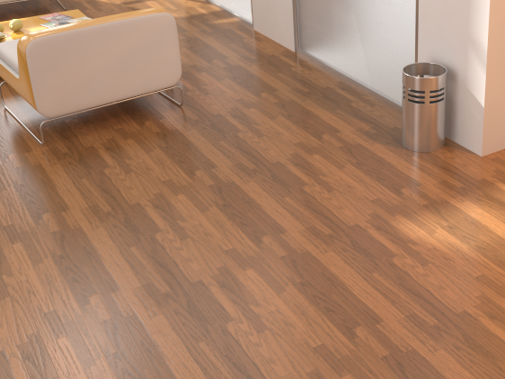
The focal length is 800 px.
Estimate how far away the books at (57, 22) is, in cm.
633.5
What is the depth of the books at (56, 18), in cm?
647.3
